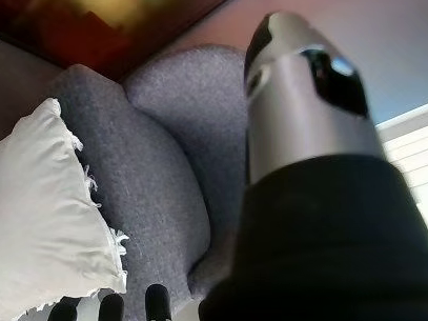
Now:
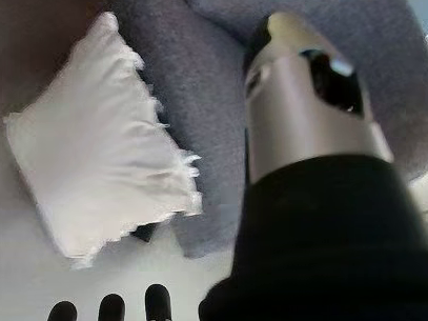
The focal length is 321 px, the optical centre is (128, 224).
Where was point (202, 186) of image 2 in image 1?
[128, 265]
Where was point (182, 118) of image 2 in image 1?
[114, 200]
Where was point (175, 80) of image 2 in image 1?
[110, 165]
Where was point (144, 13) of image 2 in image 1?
[88, 103]
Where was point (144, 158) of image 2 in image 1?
[75, 235]
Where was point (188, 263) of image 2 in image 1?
out of view
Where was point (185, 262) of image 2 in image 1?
out of view
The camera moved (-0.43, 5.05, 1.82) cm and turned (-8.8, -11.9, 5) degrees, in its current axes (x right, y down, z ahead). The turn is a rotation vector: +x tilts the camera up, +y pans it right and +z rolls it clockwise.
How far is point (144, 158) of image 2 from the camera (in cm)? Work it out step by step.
In image 1: (75, 235)
Lens distortion: small
With the camera's turn undone = (75, 235) rotated by (8.8, 11.9, -5) degrees = (141, 187)
Disparity in y = 187 - 158 = 29 px
Pixels from centre = 187 - 224 = -37 px
Depth = (focal length * move down - pixels from centre * move ahead) / disparity = (321 * 5.05 - (-37) * 1.82) / 29 = (1621.05 - (-67.34)) / 29 = 1688.39 / 29 = 58.2 cm
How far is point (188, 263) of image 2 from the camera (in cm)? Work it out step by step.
In image 1: out of view, so can't triangulate
Estimated depth ≈ 106.9 cm
